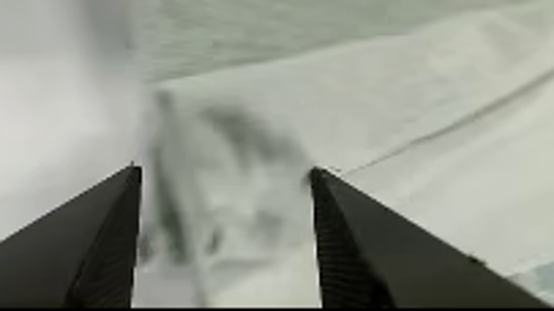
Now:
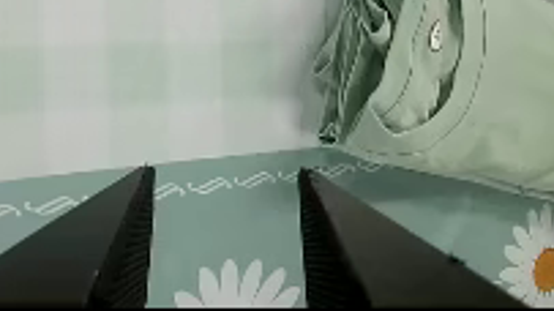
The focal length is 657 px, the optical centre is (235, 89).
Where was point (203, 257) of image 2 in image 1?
out of view
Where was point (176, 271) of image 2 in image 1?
out of view
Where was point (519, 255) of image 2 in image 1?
out of view
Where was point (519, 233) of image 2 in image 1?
out of view
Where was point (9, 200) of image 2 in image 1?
out of view
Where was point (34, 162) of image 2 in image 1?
out of view
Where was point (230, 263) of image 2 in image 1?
out of view
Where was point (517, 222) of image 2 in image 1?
out of view
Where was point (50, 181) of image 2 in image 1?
out of view
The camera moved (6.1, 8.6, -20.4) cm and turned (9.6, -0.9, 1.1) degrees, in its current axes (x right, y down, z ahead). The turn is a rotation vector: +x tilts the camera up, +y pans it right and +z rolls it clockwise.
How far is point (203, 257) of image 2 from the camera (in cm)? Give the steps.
Same point in image 1: out of view, so can't triangulate
Estimated depth ≈ 43.6 cm
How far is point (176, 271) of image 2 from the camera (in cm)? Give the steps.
Same point in image 1: out of view, so can't triangulate
Estimated depth ≈ 42.8 cm
